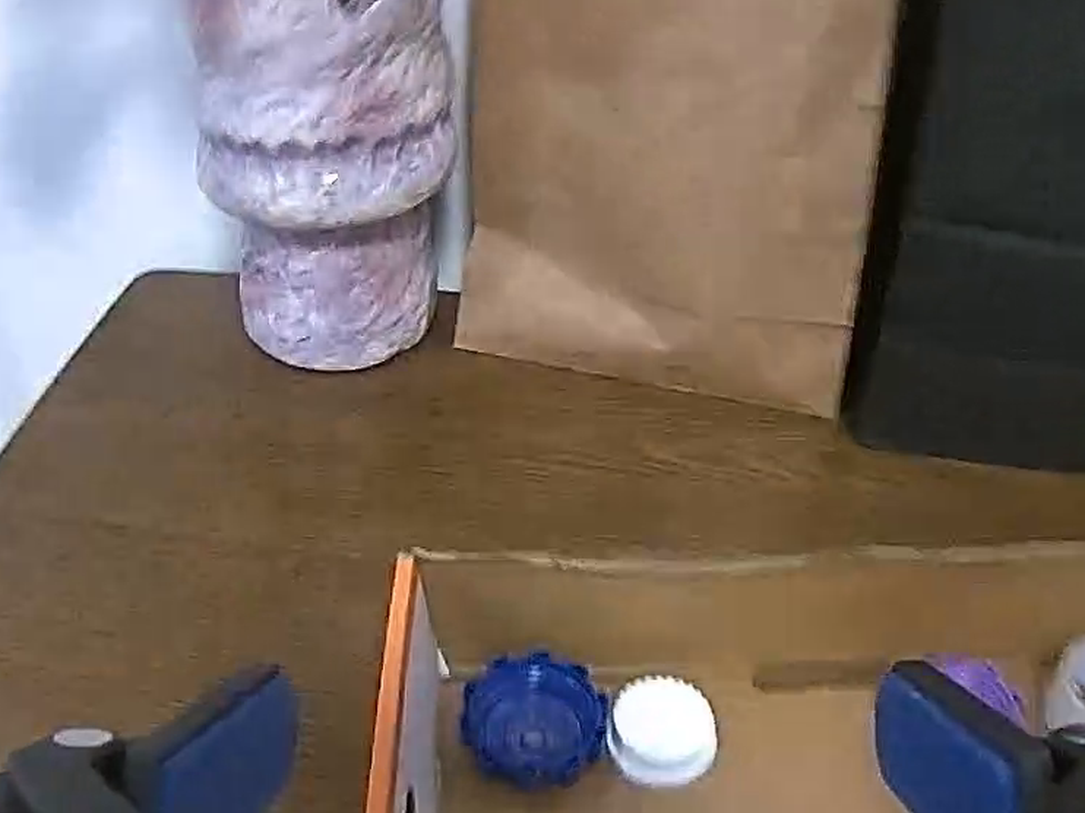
Input: Would a coin placed midway between the white ribbed cap located at (664, 725) and the pink vase be on the right of the pink vase in the photo?
Output: Yes.
Input: Compared with the white ribbed cap located at (664, 725), is the brown paper bag located at (680, 40) the object that calls for a narrower grip from the robot hand?
Output: No.
Input: If both sat the same distance from one lamp, which of the white ribbed cap located at (664, 725) or the brown paper bag located at (680, 40) would cast the larger shadow?
Output: The brown paper bag.
Input: In the camera image, the pink vase is present on which side of the white ribbed cap located at (664, 725): left or right?
Output: Left.
